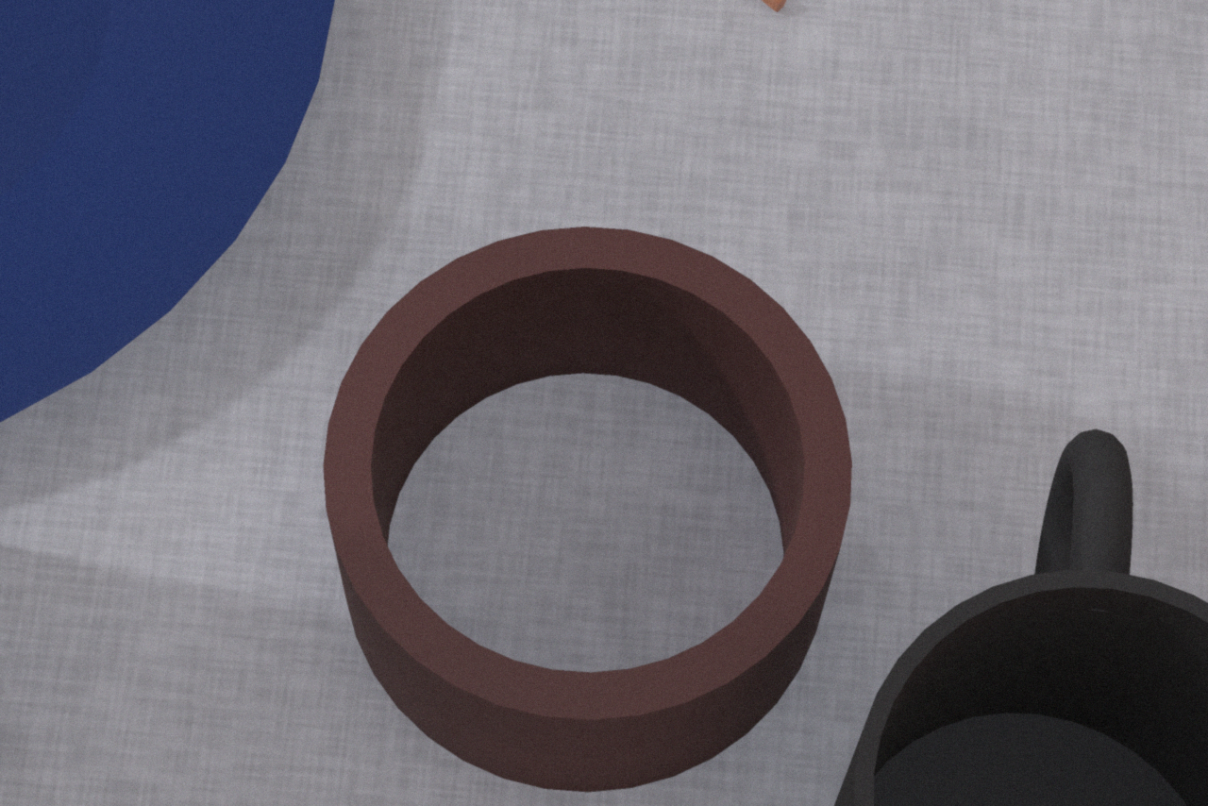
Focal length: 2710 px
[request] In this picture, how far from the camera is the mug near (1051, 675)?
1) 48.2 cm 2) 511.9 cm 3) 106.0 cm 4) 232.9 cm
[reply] 1) 48.2 cm
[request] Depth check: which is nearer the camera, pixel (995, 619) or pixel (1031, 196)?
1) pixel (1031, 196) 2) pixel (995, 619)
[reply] 2) pixel (995, 619)
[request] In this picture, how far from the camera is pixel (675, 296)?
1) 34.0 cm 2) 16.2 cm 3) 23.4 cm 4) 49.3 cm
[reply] 4) 49.3 cm
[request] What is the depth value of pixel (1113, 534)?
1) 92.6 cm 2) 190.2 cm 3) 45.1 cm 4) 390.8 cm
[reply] 3) 45.1 cm
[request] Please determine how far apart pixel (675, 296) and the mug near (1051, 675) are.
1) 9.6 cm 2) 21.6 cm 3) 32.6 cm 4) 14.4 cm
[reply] 1) 9.6 cm
